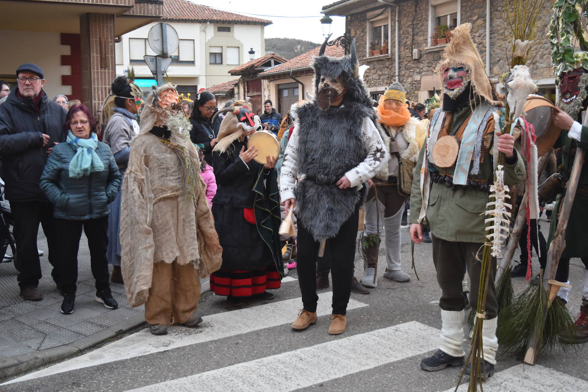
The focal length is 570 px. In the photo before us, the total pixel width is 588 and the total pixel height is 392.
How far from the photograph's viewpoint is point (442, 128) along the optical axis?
385 centimetres

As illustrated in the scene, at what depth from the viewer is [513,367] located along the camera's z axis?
387cm

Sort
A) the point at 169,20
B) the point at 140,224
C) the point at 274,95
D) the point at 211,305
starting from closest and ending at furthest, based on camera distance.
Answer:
the point at 140,224 → the point at 211,305 → the point at 274,95 → the point at 169,20

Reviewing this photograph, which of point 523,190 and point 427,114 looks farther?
point 427,114

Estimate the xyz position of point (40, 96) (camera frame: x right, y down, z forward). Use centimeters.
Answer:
(-249, -97, 559)

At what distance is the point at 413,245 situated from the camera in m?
4.58

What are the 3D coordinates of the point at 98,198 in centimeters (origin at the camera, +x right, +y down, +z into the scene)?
(-179, 2, 521)

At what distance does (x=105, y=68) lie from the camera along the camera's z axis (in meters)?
10.2

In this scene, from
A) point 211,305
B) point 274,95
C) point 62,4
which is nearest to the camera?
point 211,305

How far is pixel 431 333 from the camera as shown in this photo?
15.1 feet

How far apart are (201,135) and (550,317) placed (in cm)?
409

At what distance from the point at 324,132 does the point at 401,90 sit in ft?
6.05

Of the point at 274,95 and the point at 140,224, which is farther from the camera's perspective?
the point at 274,95

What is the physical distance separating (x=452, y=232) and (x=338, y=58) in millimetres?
1784

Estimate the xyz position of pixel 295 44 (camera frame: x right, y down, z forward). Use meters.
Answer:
(0.14, -19.40, 72.94)

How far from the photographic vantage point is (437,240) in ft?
12.8

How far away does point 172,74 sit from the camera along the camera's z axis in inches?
1935

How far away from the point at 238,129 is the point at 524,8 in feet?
9.93

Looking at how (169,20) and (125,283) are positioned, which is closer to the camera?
(125,283)

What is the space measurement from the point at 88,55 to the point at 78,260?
4.41m

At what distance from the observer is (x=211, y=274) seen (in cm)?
542

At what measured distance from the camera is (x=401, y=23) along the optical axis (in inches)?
838

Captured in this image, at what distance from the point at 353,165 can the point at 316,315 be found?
133 cm
